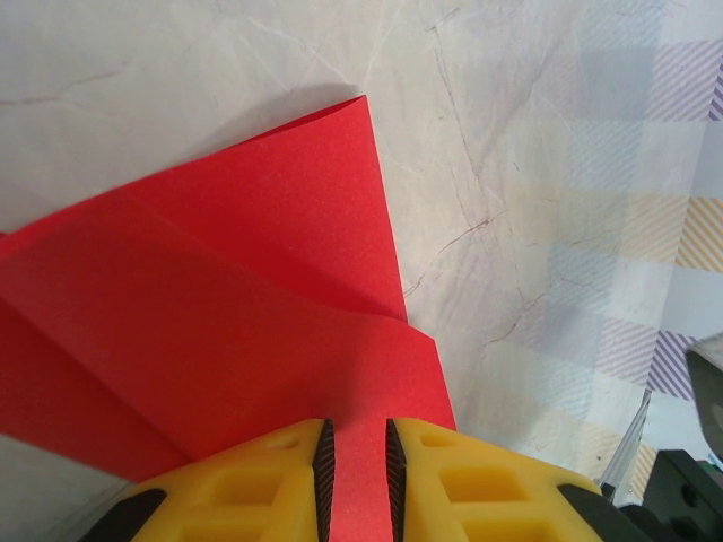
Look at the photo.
How far does the spot at pixel [482, 113] lie from the point of view of this shot? Tell me briefly. -> 119 mm or so.
How far into the scene is the spot at pixel [372, 475], counting from the camera? Tell me briefly. -> Estimated at 108 mm.
Straight-line distance, the spot at pixel [451, 217] to the spot at pixel [482, 113]? Tell me briefly. -> Around 30 mm, point to point.
Can you tell how far the spot at pixel [475, 263] is from the camera? Answer in a sentence. -> It's roughly 134 mm from the lens.
Say the depth of the spot at pixel [451, 217]. Answer in a sentence. -> The spot at pixel [451, 217] sits about 119 mm away.
Find the distance between the spot at pixel [506, 62] and the camera. Tell me briefly. -> 124 mm, roughly.
distance from camera to the spot at pixel [69, 189]? Answer in a sentence. -> The camera is 52 mm from the spot at pixel [69, 189].
